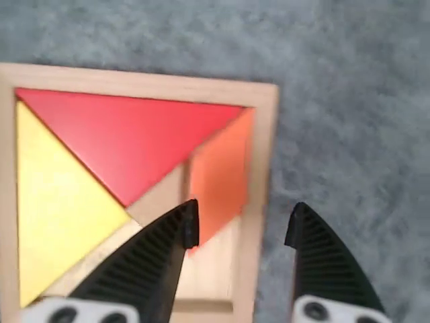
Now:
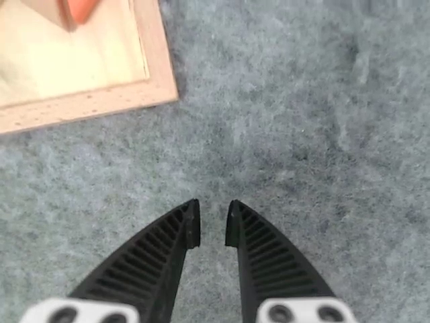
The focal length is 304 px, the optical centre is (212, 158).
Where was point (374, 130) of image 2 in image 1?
out of view
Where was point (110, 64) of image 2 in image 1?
[201, 284]
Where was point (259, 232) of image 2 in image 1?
on the gripper
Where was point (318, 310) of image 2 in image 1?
on the gripper
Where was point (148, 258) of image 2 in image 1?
on the gripper
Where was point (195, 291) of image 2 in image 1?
out of view
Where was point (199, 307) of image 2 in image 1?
out of view
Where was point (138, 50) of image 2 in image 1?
[227, 277]
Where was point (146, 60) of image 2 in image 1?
[231, 290]
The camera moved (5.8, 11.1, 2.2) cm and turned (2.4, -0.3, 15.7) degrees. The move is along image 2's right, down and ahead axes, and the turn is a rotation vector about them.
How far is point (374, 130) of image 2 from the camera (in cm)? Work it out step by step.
Same point in image 1: out of view, so can't triangulate
Depth by eye ≈ 14.9 cm
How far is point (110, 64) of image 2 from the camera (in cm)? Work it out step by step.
Same point in image 1: (201, 284)
Lens distortion: small
Without the rotation = (201, 284) rotated by (-2.4, 0.3, -15.7) degrees = (239, 297)
Shift in y = 297 − 64 = 233 px
Pixels from centre = 297 − 158 = 139 px
Depth = (focal length × move down − pixels from centre × move ahead) ÷ shift = (304 × 11.1 − 139 × 2.2) ÷ 233 = (3374.4 − 305.8) ÷ 233 = 3068.6 ÷ 233 = 13.2 cm
